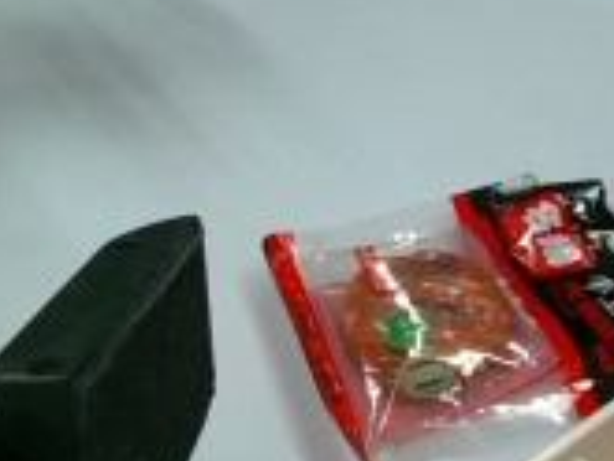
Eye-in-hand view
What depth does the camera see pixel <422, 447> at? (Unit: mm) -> 275
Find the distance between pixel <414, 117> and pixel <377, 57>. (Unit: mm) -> 65
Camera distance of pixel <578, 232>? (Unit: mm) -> 332
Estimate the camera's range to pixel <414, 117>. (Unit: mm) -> 420
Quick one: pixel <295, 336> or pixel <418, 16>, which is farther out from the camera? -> pixel <418, 16>
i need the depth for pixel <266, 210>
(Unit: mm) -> 376
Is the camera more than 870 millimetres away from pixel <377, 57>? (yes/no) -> no
